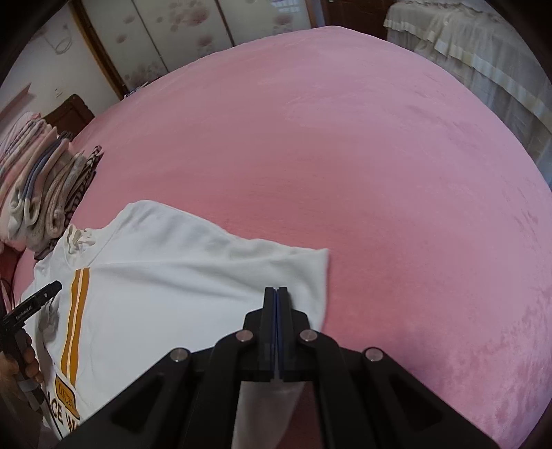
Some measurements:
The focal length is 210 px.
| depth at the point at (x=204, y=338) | 4.3 inches |
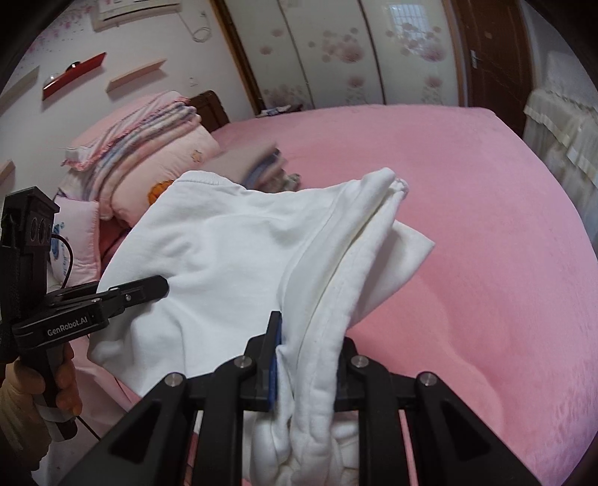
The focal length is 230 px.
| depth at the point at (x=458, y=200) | 15.8 inches |
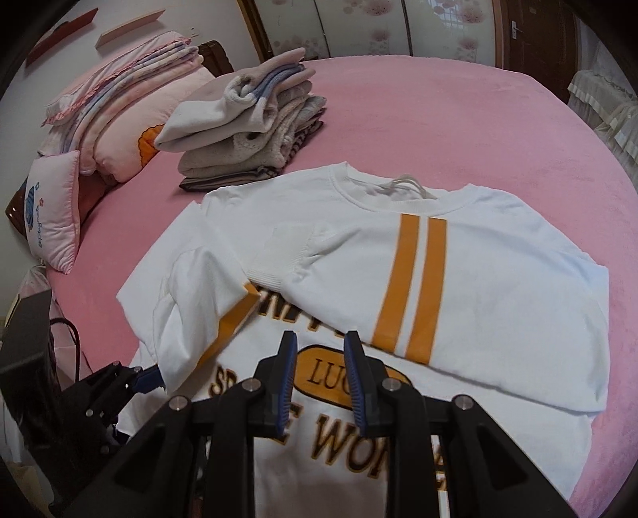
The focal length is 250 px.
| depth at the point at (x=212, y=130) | 11.1 inches |
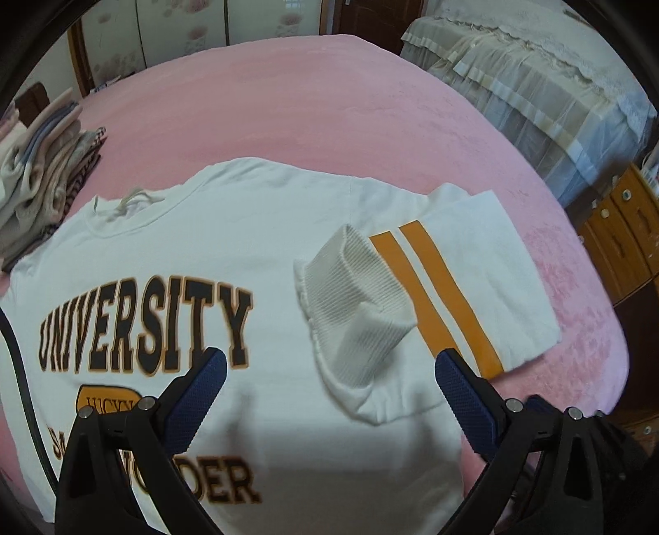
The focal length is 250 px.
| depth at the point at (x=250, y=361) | 6.0 inches |
